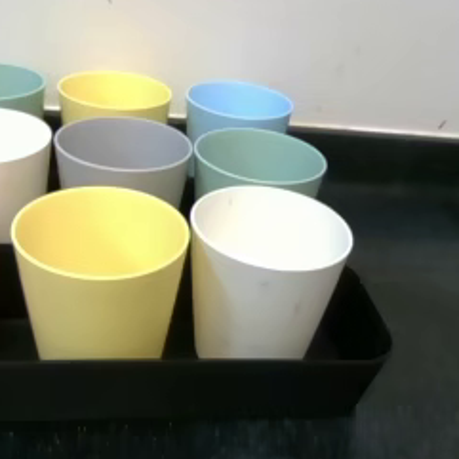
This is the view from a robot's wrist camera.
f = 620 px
[INFO] the white cup at (x=269, y=235) physical width: 6.3 centimetres
[INFO] depth of the black tray at (x=2, y=387): 25.9 centimetres
[INFO] the yellow cup at (x=99, y=235) breadth: 6.3 centimetres
[INFO] distance camera to the yellow cup at (x=99, y=235): 29.8 centimetres
